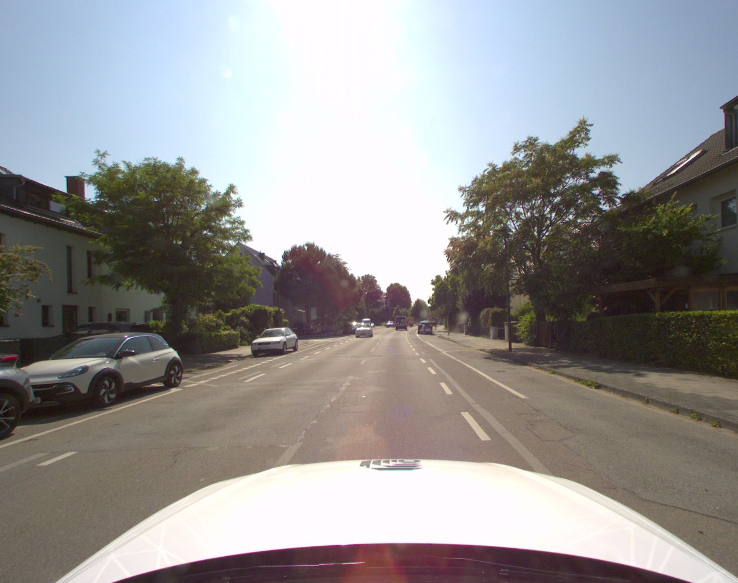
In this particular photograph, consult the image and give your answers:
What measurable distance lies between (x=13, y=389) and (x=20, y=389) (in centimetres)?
13

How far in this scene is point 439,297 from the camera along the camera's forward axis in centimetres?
5286

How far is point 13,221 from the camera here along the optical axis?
56.1 ft

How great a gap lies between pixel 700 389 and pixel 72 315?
2524 cm

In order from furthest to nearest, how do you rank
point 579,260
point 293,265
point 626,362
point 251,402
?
point 293,265
point 579,260
point 626,362
point 251,402

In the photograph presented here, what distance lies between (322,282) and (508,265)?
32.7m

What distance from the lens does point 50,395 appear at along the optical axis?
22.8ft

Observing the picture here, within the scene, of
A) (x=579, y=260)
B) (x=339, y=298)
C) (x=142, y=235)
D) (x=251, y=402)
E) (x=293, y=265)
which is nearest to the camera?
(x=251, y=402)

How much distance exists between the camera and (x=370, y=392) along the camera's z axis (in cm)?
755

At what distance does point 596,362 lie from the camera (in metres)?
11.6

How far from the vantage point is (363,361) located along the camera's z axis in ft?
45.7

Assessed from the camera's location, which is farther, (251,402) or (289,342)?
(289,342)

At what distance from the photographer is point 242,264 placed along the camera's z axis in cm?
2163

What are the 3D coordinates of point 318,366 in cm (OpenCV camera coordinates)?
(-171, 257, 1268)

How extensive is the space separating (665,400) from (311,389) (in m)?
6.77

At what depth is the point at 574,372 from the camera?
983 centimetres

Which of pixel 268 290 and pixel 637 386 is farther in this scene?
pixel 268 290

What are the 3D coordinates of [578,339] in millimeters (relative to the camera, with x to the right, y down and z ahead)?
(8307, 1881, 14188)

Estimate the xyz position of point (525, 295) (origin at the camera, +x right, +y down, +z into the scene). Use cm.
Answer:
(731, 21, 1692)

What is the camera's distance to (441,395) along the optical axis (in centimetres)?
712

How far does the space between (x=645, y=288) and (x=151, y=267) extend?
19526mm

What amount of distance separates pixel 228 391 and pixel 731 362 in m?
11.2

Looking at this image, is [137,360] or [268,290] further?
[268,290]
